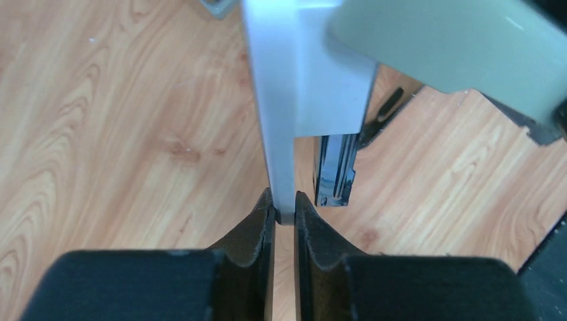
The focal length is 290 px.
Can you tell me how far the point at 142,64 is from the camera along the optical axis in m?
0.235

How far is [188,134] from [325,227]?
0.177 metres

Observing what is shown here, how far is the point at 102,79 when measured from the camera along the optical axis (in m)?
0.239

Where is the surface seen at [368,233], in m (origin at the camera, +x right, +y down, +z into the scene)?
(0.065, 0.057, 0.237)

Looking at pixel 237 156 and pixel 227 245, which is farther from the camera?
pixel 237 156

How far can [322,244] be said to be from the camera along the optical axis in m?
0.081

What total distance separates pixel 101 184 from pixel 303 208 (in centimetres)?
21.6

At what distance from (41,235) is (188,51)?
0.213 metres

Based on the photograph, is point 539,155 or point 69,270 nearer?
point 69,270

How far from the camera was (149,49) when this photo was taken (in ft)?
0.766

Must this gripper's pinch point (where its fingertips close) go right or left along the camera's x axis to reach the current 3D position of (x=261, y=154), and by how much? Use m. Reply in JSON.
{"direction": "left", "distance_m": 0.021}

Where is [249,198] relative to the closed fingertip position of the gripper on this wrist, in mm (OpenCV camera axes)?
(-31, 12, 92)

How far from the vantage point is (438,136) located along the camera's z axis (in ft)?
0.740

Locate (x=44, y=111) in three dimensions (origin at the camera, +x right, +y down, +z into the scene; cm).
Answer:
(-20.9, -4.5, 24.5)

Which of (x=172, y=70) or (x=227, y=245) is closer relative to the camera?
(x=227, y=245)

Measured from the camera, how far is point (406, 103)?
0.224 m

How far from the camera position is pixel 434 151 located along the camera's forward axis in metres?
0.227

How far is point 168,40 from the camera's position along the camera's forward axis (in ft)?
0.760

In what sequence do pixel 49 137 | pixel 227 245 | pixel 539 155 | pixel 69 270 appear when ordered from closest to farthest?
pixel 69 270 < pixel 227 245 < pixel 539 155 < pixel 49 137

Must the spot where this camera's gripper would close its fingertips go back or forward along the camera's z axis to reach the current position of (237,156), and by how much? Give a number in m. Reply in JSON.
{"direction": "forward", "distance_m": 0.089}

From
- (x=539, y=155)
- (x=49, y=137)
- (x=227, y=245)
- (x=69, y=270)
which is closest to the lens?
(x=69, y=270)

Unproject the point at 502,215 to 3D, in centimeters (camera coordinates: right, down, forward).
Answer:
(17.1, 4.1, 22.8)

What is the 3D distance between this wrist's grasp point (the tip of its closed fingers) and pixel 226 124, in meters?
0.111

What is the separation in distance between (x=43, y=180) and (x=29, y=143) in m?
0.034

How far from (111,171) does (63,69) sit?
0.094m

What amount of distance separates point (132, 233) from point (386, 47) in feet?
0.867

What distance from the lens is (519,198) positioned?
0.742 feet
